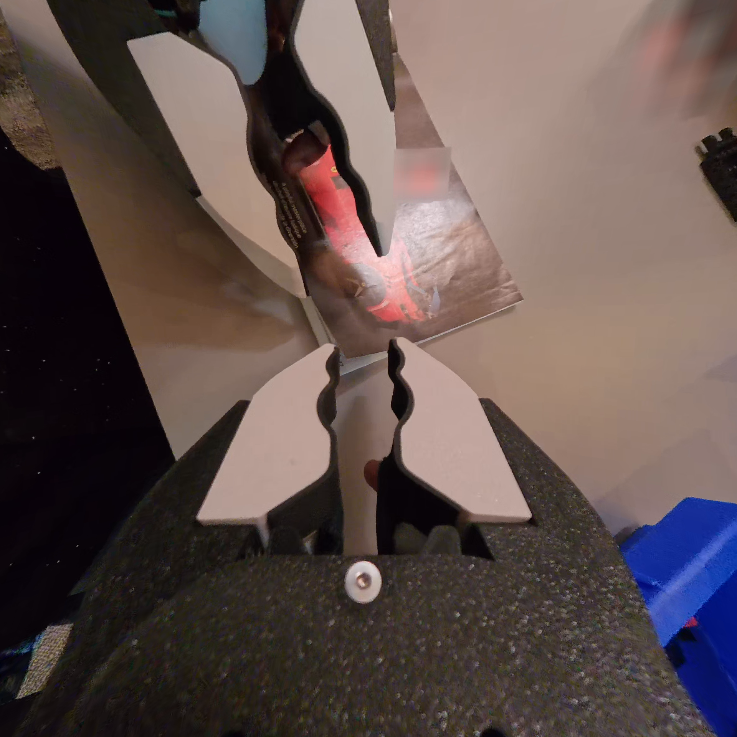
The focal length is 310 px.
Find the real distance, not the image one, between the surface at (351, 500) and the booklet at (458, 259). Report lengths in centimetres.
15.4
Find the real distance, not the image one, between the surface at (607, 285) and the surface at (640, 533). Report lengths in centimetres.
15.7
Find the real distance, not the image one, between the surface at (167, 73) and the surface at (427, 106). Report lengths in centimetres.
17.9
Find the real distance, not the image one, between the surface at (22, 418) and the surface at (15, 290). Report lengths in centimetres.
7.2
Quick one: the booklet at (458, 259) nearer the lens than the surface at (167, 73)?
No
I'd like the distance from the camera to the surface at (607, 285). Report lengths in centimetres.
21.4
